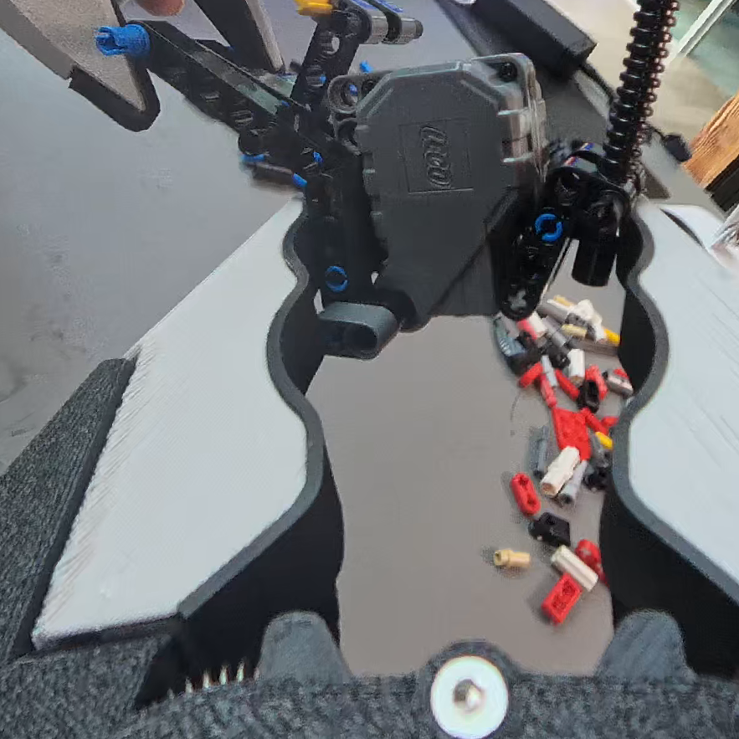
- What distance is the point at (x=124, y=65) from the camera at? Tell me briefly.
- 135 mm, roughly.
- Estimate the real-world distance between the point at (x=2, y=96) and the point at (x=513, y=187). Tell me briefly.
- About 229 mm.
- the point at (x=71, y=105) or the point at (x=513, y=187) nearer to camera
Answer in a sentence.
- The point at (x=513, y=187) is closer.
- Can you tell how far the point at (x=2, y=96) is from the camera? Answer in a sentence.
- I'd say 262 mm.
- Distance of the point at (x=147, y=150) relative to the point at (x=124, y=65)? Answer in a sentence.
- I get 150 mm.
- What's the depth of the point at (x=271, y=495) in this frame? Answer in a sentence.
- The depth is 77 mm.
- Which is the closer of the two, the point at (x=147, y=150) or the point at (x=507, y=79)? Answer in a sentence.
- The point at (x=507, y=79) is in front.
